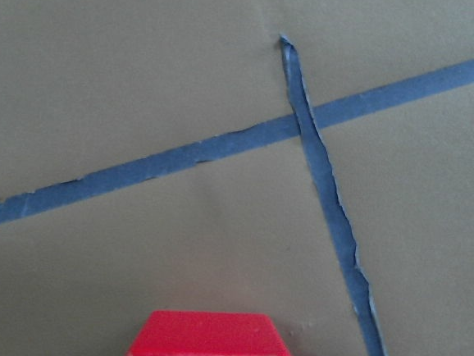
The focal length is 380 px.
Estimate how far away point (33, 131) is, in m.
0.16
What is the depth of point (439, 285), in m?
0.16
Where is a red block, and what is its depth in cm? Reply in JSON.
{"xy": [183, 350], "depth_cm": 11.1}
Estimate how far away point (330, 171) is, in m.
0.16
